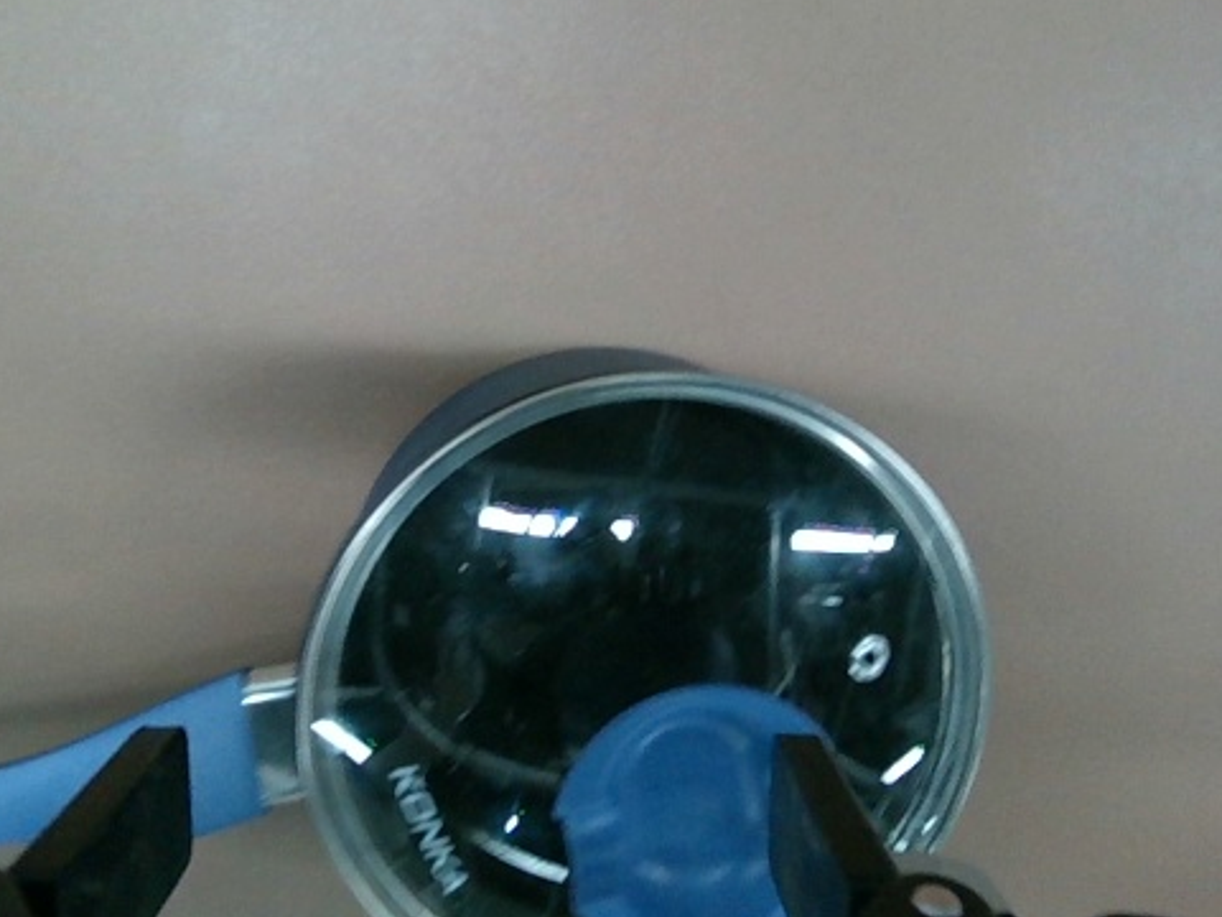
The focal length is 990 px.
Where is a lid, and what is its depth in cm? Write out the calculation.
Position in the image: (630, 538)
Opposite edges: (301, 673), (986, 673)
Apparent size = 986 - 301 = 685 px
Real size ≈ 16.9 cm
Distance = focal length * real size / apparent size = 990 * 16.9 / 685 = 24.4 cm
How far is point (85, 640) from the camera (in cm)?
31.1
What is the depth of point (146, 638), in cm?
31.3
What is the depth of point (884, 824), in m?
0.25
